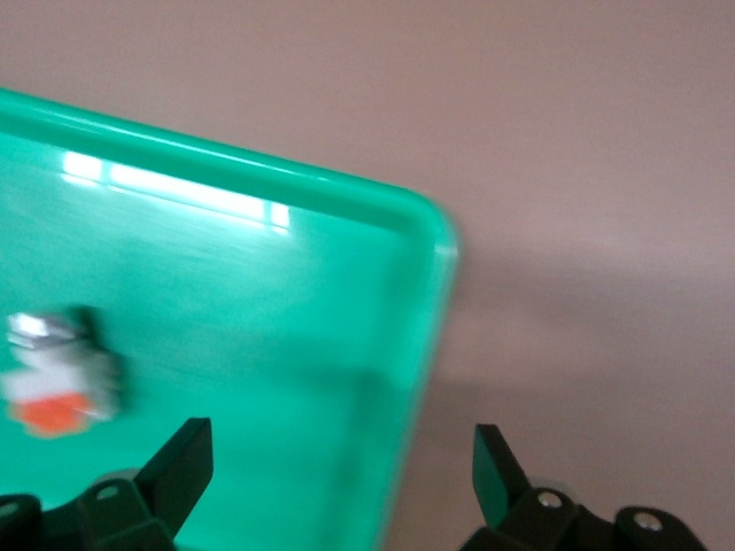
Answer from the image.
fingers-to-white-and-orange button near (57, 373) vertical offset, tool frame = Up 0.010 m.
the white-and-orange button near (57, 373) left/right of gripper = Left.
TCP approach distance the green tray near (343, 195) = 0.065 m.
